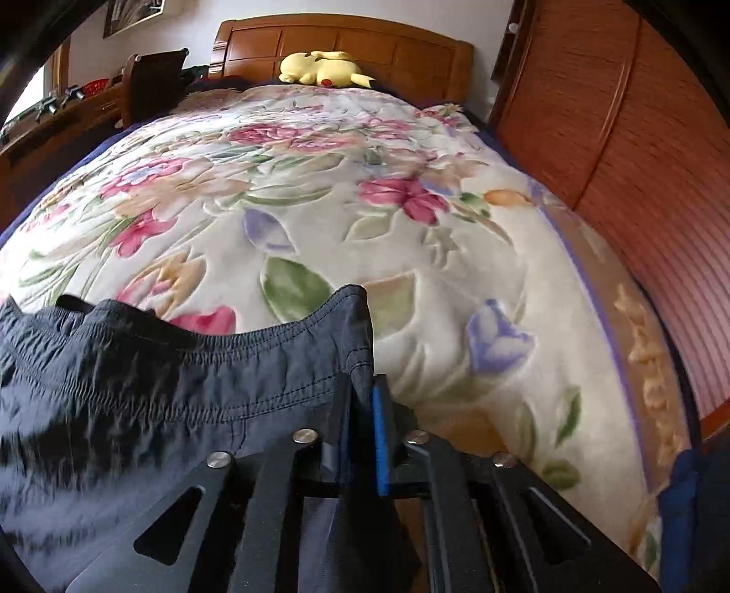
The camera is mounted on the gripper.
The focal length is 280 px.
**Guess how far point <186, 220> is from the lens. Roughly is fine. Tell me briefly.**
That's 0.28 metres.

**Find the difference in distance from the camera, point <153, 137> versus point <531, 320>. Roughly is fine. Tell me briefly.**
It's 0.28 metres farther away.

**Let me know the depth of point <530, 268>. Roughly is fine. Tell me briefly.**
0.30 metres.

